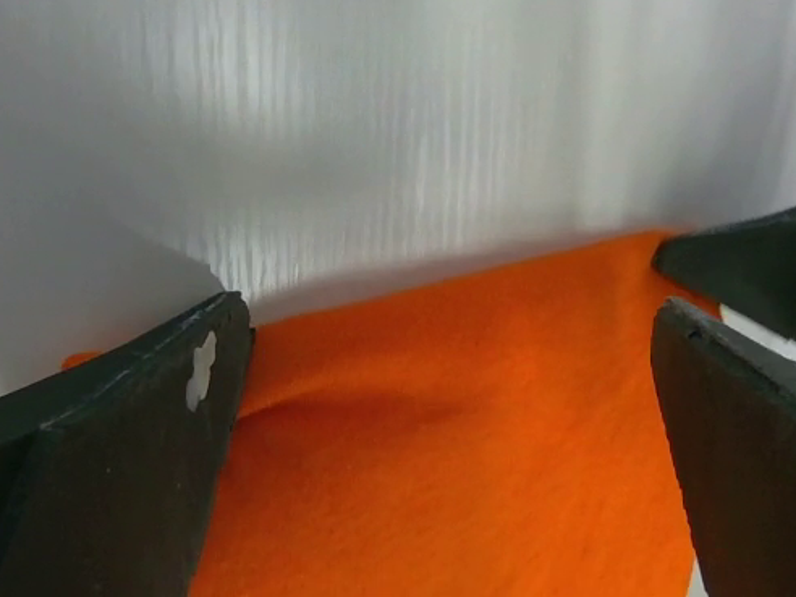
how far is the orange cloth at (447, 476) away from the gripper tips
74 mm
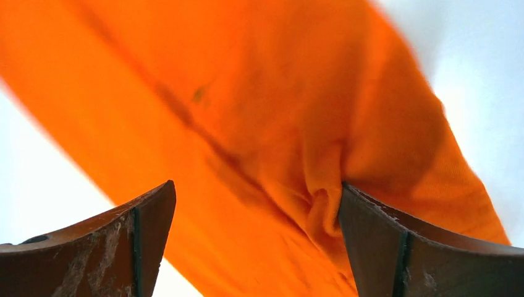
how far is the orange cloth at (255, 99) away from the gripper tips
49 mm
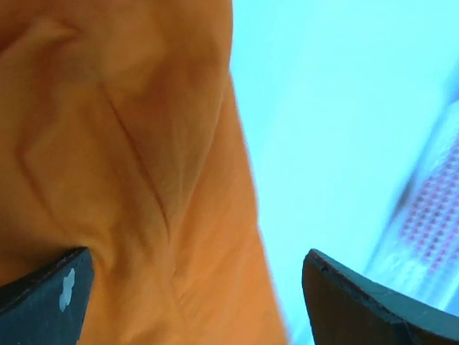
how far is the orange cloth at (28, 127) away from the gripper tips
76 mm
